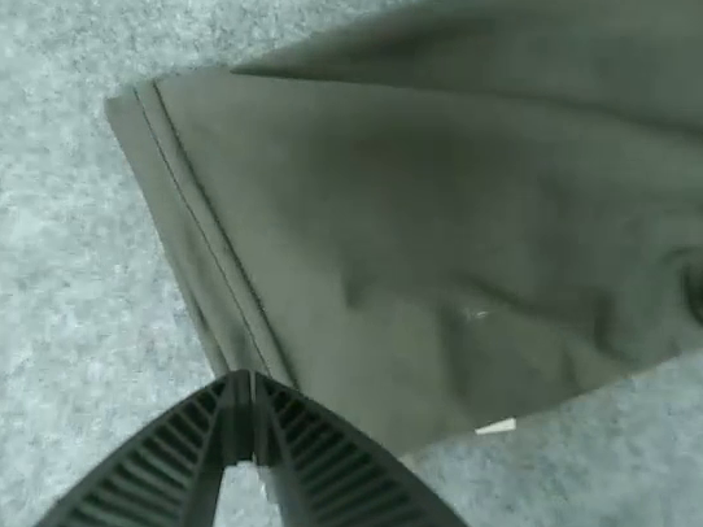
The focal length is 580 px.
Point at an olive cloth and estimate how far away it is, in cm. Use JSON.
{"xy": [427, 213], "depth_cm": 20.4}
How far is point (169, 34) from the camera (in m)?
0.215
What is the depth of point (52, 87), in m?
0.219
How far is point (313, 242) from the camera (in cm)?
21.0
